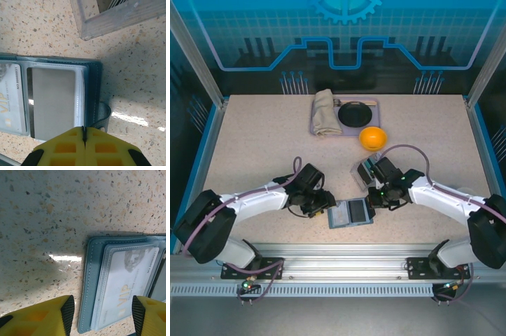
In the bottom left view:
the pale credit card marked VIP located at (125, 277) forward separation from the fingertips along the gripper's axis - 3 centimetres
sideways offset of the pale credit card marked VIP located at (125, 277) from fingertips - right 2 centimetres
